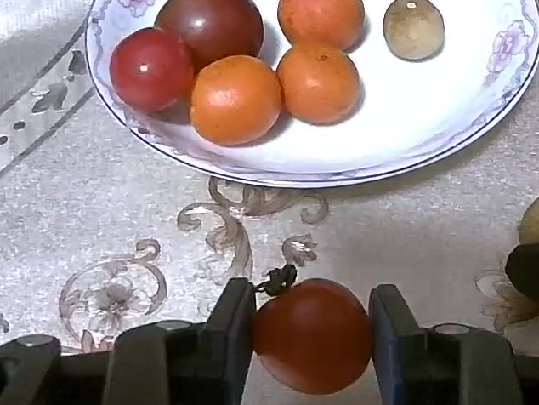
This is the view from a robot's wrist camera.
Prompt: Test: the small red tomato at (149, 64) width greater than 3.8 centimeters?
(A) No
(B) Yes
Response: A

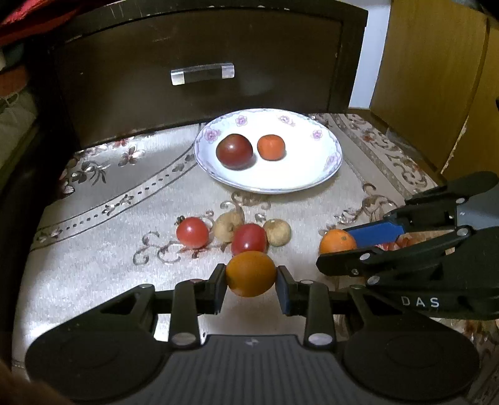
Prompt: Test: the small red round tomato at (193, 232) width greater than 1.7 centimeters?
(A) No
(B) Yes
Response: B

